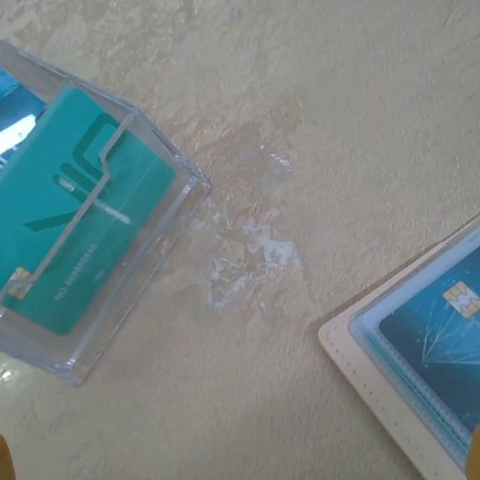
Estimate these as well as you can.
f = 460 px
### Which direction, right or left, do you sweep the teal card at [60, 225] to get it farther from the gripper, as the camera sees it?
left

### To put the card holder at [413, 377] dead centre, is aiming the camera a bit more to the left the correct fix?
no

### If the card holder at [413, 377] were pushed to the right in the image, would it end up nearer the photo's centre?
no

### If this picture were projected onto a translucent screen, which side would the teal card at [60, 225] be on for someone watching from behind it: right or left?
right

